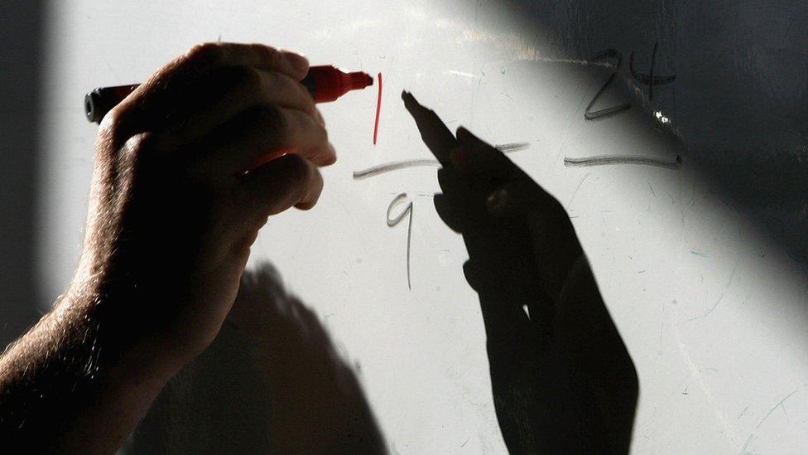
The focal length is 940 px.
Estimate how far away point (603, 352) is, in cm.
32.5
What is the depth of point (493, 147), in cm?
35.4
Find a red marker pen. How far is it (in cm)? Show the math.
Pixel: (313, 82)
Opposite edges: (84, 102), (372, 79)
Span in pixels = √((372 - 84)² + (102 - 79)²) = 289 px
Real span ≈ 11.5 cm
Depth = focal length · real span / span in pixels = 940 · 11.5 / 289 = 37.4 cm
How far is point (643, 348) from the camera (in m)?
0.32
